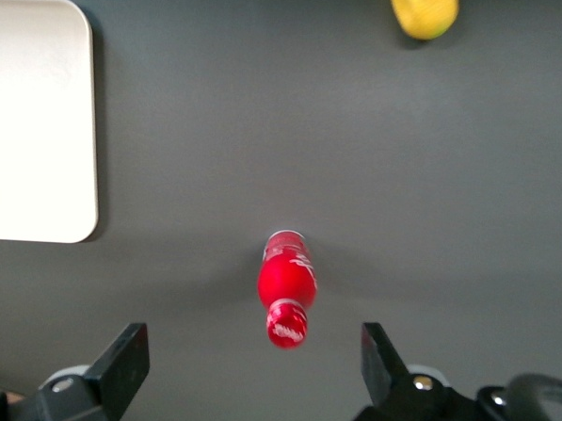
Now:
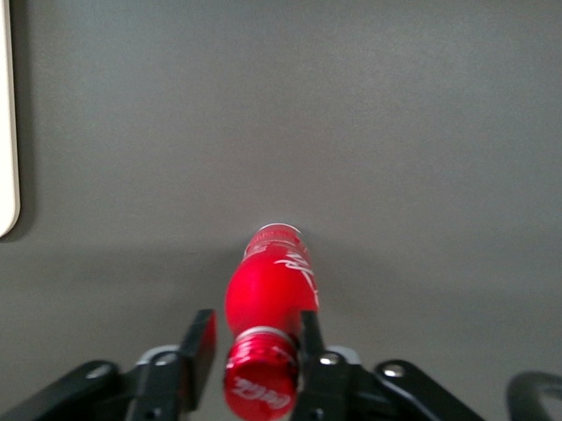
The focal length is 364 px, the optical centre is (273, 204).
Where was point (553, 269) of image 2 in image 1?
[485, 264]
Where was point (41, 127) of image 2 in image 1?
[114, 158]
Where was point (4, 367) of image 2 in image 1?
[84, 332]
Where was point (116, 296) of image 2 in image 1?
[167, 281]
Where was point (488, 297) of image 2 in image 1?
[438, 284]
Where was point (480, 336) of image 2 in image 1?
[432, 312]
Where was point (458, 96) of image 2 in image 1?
[419, 140]
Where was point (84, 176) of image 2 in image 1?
[145, 194]
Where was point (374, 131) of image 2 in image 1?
[357, 164]
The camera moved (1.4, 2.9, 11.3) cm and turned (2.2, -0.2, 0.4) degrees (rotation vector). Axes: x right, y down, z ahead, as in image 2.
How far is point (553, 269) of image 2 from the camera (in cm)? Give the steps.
In image 1: (485, 264)
Lens distortion: small
Without the rotation = (485, 264) rotated by (-2.2, 0.2, -0.4) degrees = (489, 277)
Shift in x = 489 - 553 = -64 px
Pixels from centre = 489 - 273 = 216 px
Depth = (focal length × move right - pixels from centre × move ahead) / shift = (364 × 1.4 - 216 × 11.3) / (-64) = (509.6 - 2440.8) / (-64) = -1931.2 / (-64) = 30.2 cm
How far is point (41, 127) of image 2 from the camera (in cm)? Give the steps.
In image 1: (114, 158)
Lens distortion: small
Without the rotation = (114, 158) rotated by (-2.2, 0.2, -0.4) degrees = (116, 173)
Shift in x = 116 - 41 = 75 px
Pixels from centre = 116 - 273 = -157 px
Depth = (focal length × move right - pixels from centre × move ahead) / shift = (364 × 1.4 - (-157) × 11.3) / 75 = (509.6 - (-1774.1)) / 75 = 2283.7 / 75 = 30.4 cm
